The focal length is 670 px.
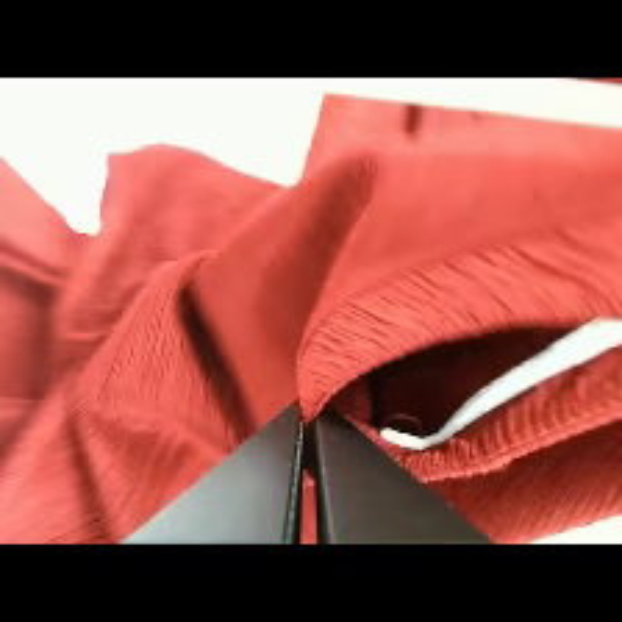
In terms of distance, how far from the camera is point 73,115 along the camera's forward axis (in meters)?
0.28

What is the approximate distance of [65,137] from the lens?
27.4cm

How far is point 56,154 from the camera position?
27.2 centimetres

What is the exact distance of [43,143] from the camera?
27.0cm
